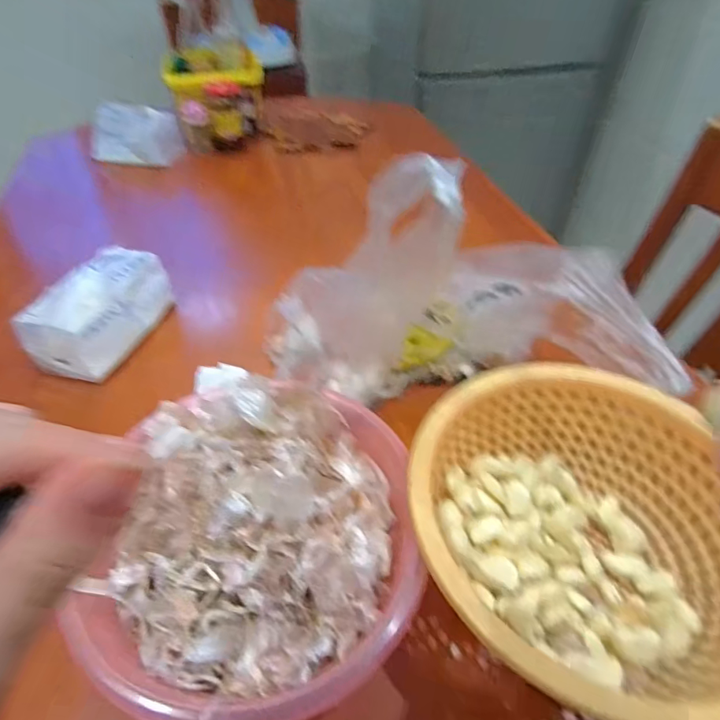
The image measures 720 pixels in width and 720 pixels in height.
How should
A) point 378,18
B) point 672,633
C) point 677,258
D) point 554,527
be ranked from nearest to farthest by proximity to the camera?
point 672,633
point 554,527
point 677,258
point 378,18

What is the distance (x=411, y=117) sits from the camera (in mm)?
1157

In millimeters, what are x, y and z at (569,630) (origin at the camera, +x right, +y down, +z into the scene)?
(131, 170, 309)

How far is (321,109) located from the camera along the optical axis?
1097 millimetres

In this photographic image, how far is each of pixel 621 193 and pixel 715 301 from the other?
0.943m

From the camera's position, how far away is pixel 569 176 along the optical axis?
1.759 meters

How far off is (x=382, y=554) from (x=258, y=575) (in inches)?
3.33

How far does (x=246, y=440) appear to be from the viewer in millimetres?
371

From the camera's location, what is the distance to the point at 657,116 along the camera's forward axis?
137.9 cm

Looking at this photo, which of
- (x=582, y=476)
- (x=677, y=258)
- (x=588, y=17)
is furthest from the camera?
(x=588, y=17)

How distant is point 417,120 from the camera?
1150mm

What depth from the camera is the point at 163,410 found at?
381 millimetres

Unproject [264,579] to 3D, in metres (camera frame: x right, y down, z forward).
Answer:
(-0.066, 0.149, 0.321)

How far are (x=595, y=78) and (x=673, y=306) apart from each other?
116.1cm

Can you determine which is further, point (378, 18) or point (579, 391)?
point (378, 18)

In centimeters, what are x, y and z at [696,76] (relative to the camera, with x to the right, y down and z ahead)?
(83.1, -70.3, 125.2)

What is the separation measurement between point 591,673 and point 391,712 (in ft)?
0.411

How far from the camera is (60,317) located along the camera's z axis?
0.478 metres

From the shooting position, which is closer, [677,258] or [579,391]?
[579,391]

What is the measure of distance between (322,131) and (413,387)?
30.22 inches

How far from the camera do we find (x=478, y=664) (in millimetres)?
334

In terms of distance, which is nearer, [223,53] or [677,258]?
[677,258]

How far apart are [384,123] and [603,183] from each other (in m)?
0.890
